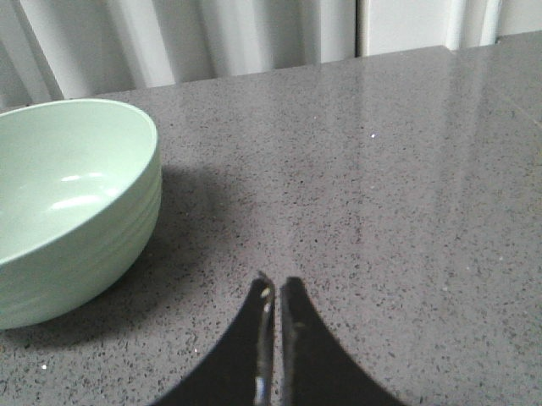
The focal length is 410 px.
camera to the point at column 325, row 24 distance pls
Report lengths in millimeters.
I'd say 588 millimeters.
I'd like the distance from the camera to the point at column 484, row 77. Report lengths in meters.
Close to 0.511 meters.
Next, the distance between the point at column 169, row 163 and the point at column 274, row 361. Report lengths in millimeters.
roughly 358 millimeters
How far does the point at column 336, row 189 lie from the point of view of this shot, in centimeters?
37.0 centimeters.
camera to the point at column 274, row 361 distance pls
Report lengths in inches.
Its depth is about 4.0 inches.
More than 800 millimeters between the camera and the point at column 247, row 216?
no
